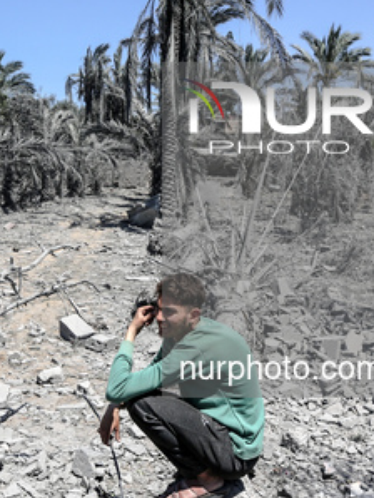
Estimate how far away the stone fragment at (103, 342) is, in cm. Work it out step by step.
Edge pixels: (83, 341), (118, 345)
Physical size ~ 36.9 cm
Apparent size = sqrt((118 - 83)**2 + (345 - 341)**2) = 35 px
Focal length ~ 550 px
Distance = focal length * physical size / apparent size = 550 * 36.9 / 35 = 579.9 cm
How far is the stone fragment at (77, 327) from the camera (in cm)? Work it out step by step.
Edge pixels: (59, 330), (95, 330)
Physical size ~ 39.2 cm
Apparent size = 95 - 59 = 36 px
Distance = focal length * physical size / apparent size = 550 * 39.2 / 36 = 598.9 cm
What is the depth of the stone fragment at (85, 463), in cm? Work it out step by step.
Edge pixels: (83, 450), (83, 478)
Physical size ~ 19.1 cm
Apparent size = 478 - 450 = 28 px
Distance = focal length * physical size / apparent size = 550 * 19.1 / 28 = 375.2 cm
